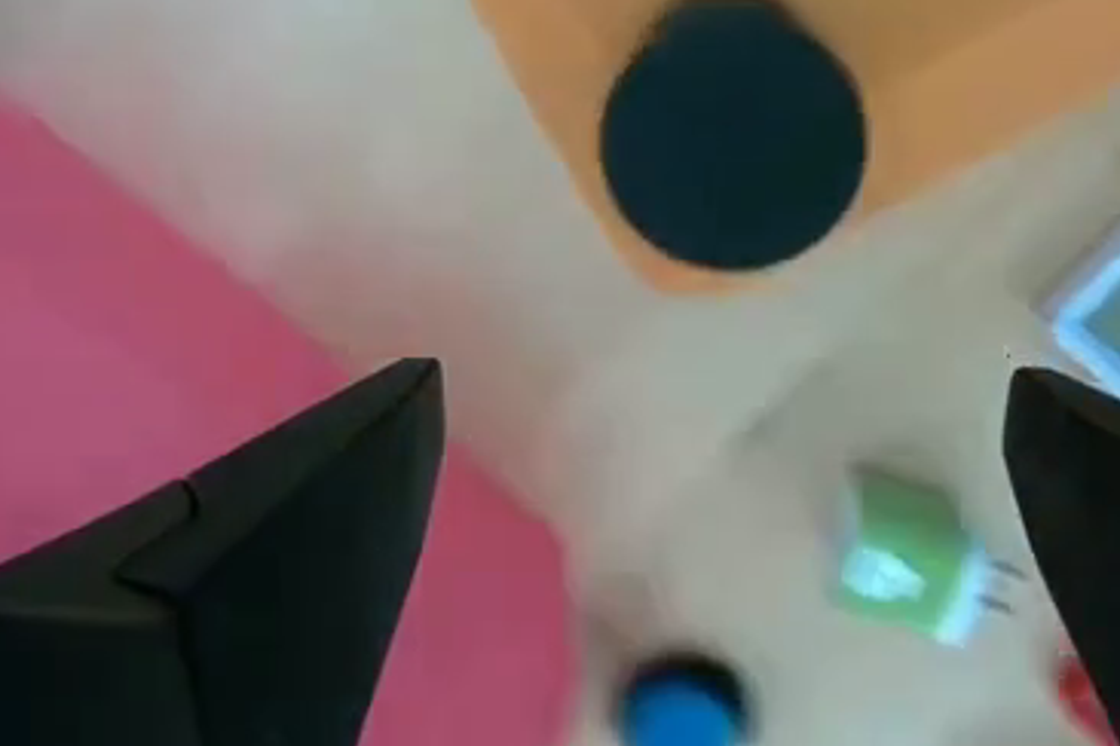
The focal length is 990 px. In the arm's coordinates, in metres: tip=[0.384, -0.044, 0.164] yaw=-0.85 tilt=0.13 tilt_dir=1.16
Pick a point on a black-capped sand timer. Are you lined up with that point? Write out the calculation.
Black-capped sand timer: at (732, 132)
Where the gripper would land: (708, 253)
Gap right in the image ≈ 0.004 m
Gap up in the image ≈ 0.022 m
Image right, in the arm's axes = (cos(yaw), sin(yaw)) = (cos(-0.85), sin(-0.85)) = (0.660, -0.751)
Image up, in the arm's axes = (-sin(yaw), cos(yaw)) = (0.751, 0.660)
Move = gap right × image right + gap up × image up = 0.004 × (0.660, -0.751) + 0.022 × (0.751, 0.660) = (0.019, 0.012) m
New position = tip + move = (0.384, -0.044) + (0.019, 0.012) = (0.403, -0.032) m
Distance to move = √(0.019² + 0.012²) = 0.022 m
Lined up (within 0.02 m)? 0.022 ≥ 0.02, so no
